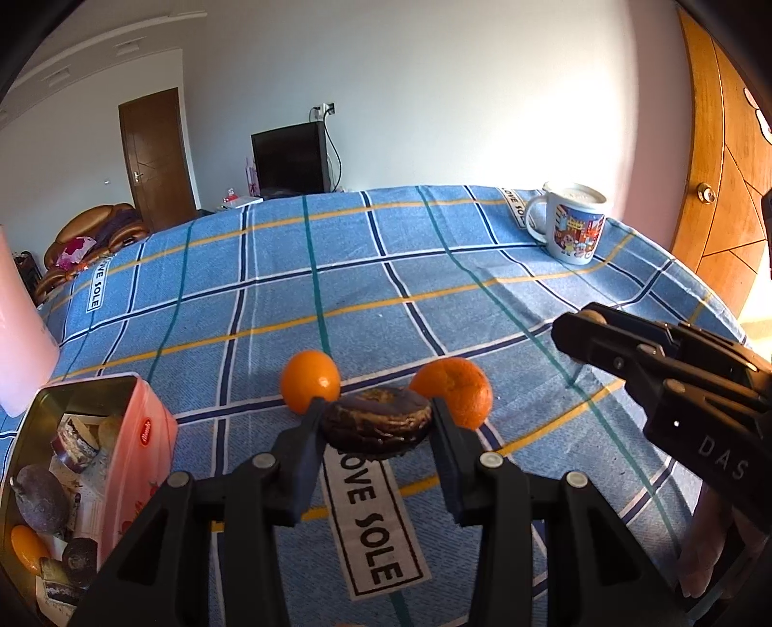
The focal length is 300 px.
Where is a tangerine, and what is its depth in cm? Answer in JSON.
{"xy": [309, 375], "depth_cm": 16.1}
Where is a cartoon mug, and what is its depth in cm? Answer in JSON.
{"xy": [577, 210], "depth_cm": 27.6}
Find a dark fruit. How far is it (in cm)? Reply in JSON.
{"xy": [376, 423], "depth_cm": 9.1}
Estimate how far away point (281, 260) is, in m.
0.303
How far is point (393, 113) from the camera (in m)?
1.106
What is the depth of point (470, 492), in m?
0.069
